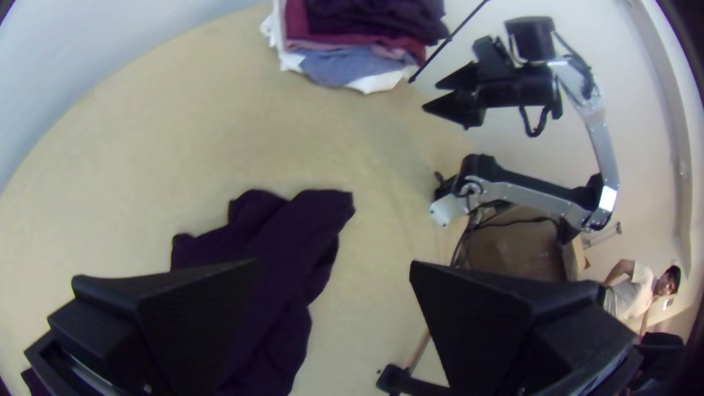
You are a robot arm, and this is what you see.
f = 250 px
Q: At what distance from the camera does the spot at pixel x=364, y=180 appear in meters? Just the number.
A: 0.429
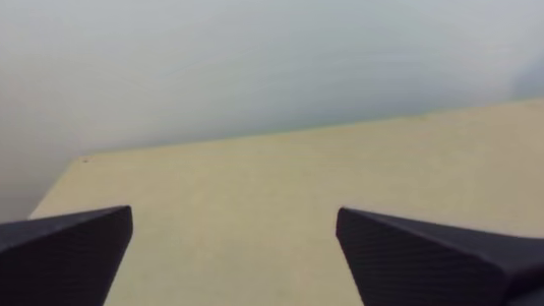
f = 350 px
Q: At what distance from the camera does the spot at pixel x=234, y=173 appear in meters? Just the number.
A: 0.434
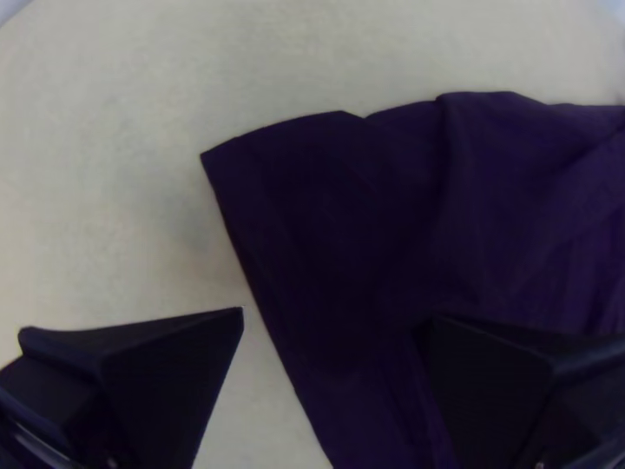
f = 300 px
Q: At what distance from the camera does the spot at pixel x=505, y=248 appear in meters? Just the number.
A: 0.153
